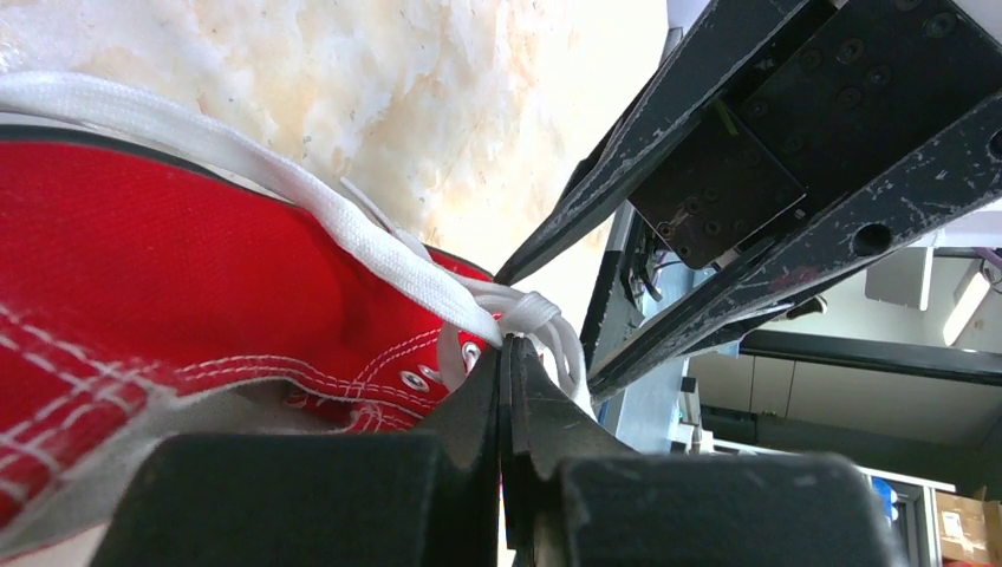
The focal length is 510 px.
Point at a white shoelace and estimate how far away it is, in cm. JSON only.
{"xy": [71, 97], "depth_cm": 9.6}
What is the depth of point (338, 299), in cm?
12.7
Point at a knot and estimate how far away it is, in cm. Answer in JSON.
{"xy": [531, 313], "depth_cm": 14.2}
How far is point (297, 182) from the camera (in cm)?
11.8
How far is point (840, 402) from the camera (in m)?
4.118
